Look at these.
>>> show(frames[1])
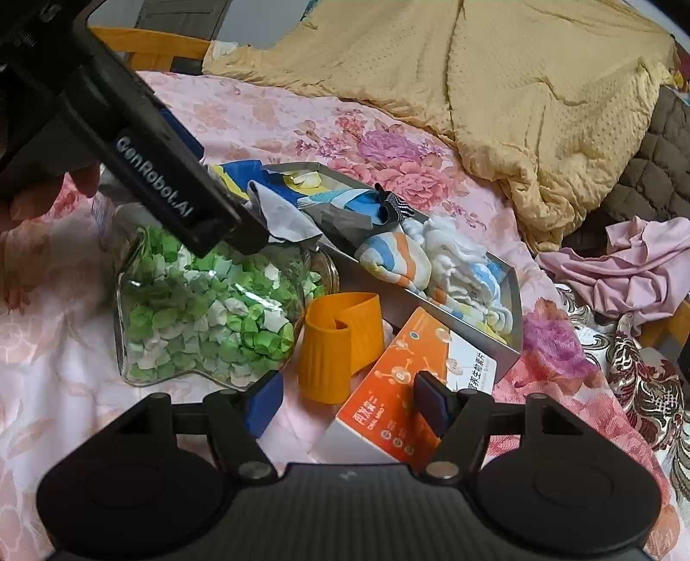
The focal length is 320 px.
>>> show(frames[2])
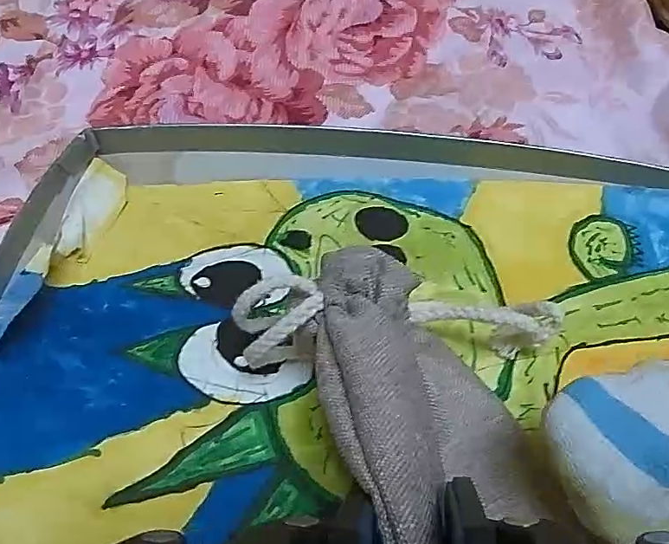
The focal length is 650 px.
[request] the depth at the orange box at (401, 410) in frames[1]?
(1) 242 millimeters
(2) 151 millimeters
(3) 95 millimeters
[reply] (2) 151 millimeters
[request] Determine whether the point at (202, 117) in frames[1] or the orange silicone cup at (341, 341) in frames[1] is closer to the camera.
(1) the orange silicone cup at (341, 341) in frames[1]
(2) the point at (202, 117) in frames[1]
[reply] (1) the orange silicone cup at (341, 341) in frames[1]
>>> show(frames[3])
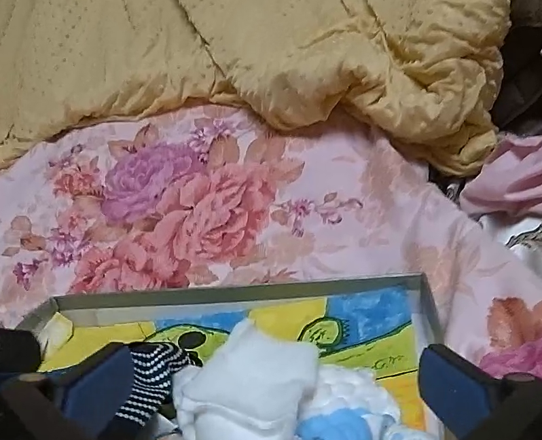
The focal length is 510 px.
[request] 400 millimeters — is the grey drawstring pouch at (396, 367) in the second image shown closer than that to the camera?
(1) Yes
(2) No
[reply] (1) Yes
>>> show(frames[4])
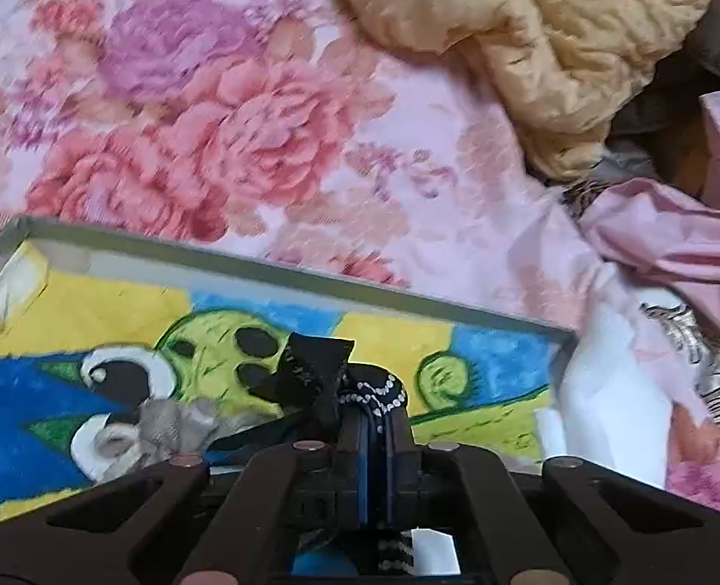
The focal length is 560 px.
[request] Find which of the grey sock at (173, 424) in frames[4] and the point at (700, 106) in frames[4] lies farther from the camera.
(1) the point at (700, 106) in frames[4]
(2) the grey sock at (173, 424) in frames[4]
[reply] (1) the point at (700, 106) in frames[4]
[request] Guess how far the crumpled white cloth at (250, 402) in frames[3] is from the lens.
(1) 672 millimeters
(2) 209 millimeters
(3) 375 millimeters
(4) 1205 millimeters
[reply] (2) 209 millimeters
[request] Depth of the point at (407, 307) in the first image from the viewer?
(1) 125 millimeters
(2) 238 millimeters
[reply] (2) 238 millimeters
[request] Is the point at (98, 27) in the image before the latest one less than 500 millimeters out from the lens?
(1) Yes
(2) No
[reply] (2) No
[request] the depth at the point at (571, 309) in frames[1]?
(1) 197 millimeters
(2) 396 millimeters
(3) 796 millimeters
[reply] (2) 396 millimeters
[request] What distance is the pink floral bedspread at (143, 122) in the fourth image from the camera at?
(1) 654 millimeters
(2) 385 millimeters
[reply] (2) 385 millimeters
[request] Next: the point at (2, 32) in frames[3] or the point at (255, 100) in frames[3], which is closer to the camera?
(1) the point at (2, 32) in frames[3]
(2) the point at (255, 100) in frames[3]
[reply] (2) the point at (255, 100) in frames[3]
